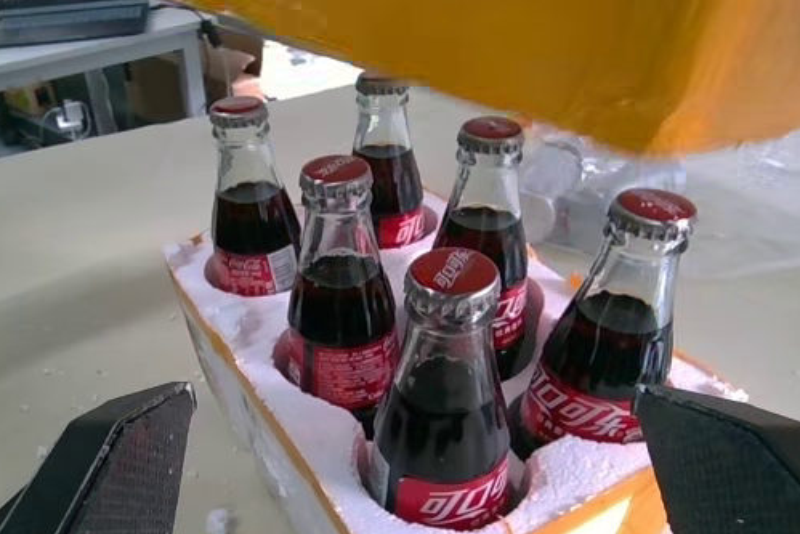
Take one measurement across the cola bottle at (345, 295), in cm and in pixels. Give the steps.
Actual span ≈ 4.2 cm
Edges: (292, 293), (393, 297)
Span in the image = √((393 - 292)² + (297 - 293)²) = 101 px
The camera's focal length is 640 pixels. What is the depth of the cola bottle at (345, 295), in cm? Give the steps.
Distance = focal length × actual span / span in the image = 640 × 4.2 / 101 = 26.6 cm
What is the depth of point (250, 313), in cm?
30.6
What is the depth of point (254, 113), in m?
0.293
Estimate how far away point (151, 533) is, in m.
0.081
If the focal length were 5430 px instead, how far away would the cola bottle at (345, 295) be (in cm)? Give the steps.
Distance = focal length × actual span / span in the image = 5430 × 4.2 / 101 = 225.8 cm
